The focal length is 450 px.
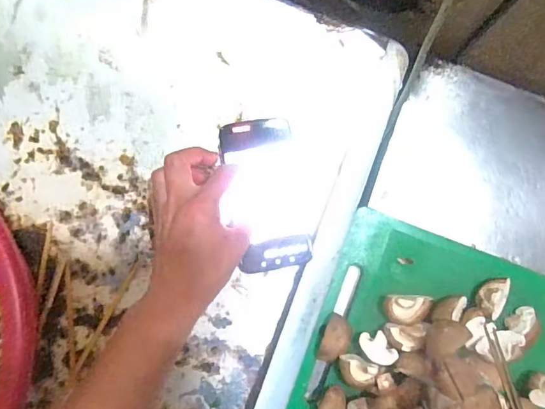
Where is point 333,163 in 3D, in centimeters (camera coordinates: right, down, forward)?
(6.8, -4.6, 49.9)

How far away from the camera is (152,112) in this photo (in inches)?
20.14

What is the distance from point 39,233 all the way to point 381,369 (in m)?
0.405

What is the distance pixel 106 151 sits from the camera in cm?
50.6

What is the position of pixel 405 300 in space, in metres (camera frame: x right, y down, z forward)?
(0.160, 0.114, 0.531)

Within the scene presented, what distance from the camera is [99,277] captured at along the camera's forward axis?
0.494 meters

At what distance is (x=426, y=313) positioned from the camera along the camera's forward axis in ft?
1.745

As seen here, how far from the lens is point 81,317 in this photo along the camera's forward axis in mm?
486

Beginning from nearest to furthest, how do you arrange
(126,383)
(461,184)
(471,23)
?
(126,383)
(471,23)
(461,184)

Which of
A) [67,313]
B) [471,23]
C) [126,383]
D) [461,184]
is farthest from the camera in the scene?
[461,184]

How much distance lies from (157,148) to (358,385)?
0.352m

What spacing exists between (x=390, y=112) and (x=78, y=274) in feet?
1.278

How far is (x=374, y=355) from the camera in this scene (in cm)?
52.3

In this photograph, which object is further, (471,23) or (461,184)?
(461,184)

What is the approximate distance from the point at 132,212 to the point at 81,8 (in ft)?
0.757

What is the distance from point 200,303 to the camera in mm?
408

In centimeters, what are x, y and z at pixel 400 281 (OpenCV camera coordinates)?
(16.1, 9.7, 55.7)

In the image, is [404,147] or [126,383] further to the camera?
[404,147]

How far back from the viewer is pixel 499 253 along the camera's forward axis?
1.920ft

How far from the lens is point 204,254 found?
41.7cm

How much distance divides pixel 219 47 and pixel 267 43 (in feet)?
0.179

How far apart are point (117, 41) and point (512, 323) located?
569 mm

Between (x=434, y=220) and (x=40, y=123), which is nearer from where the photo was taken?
(x=40, y=123)
